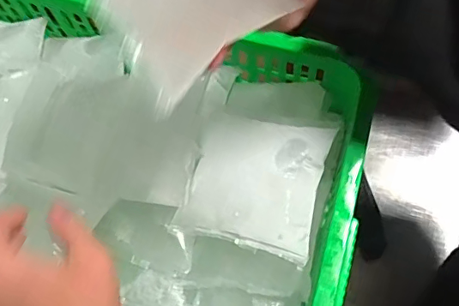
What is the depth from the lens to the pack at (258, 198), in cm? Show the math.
Opposite edges: (329, 125), (296, 265)
Real size across the view: about 13.3 cm
Size in pixels = sqrt((329 - 296)^2 + (265 - 125)^2) = 144 px
Focal length: about 490 px
Depth = focal length * real size / size in pixels = 490 * 13.3 / 144 = 45.3 cm
